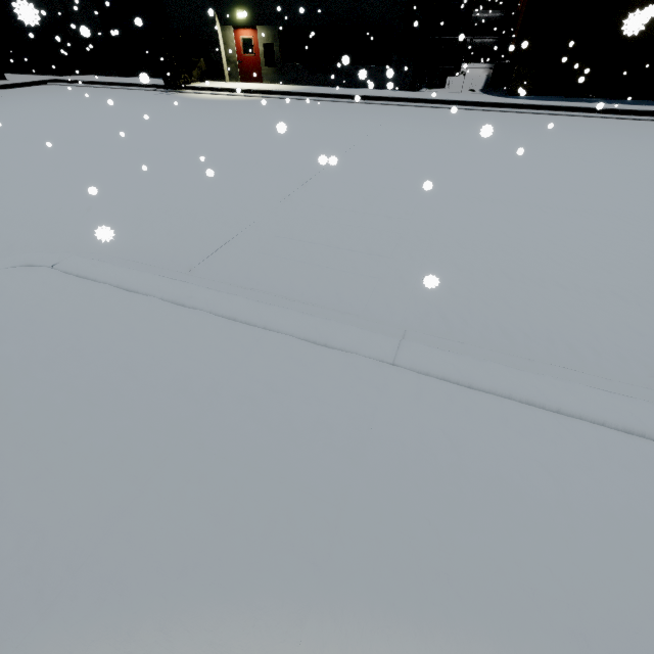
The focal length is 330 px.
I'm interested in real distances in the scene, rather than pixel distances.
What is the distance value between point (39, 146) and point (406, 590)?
13.4 metres

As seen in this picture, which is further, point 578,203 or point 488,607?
point 578,203

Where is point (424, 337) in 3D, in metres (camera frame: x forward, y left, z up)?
(3.38, -1.01, -0.11)

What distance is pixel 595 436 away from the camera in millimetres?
2348

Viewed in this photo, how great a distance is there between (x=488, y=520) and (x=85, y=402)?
118 inches

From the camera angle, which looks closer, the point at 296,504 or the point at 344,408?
the point at 296,504

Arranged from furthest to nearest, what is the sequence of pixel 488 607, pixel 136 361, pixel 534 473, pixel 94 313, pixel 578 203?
pixel 578 203, pixel 94 313, pixel 136 361, pixel 534 473, pixel 488 607

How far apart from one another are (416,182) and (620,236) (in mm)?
3744

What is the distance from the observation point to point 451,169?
25.6ft

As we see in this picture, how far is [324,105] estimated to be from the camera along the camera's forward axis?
47.6ft

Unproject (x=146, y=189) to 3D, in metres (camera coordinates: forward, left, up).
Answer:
(6.84, 3.77, 2.87)

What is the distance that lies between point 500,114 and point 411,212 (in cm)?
1072

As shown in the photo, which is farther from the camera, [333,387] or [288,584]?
[333,387]

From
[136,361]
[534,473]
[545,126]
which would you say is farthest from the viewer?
[545,126]

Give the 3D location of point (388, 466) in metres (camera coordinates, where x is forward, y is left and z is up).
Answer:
(2.20, -0.42, -0.94)

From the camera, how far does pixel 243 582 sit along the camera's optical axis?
1732 millimetres

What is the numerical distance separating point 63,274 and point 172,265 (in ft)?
4.00

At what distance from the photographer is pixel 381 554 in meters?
1.82

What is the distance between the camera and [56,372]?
280 centimetres

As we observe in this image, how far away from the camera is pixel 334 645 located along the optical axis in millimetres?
1557

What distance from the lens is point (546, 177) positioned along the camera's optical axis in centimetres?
733

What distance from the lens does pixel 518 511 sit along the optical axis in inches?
78.4

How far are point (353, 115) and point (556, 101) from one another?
8.62 meters
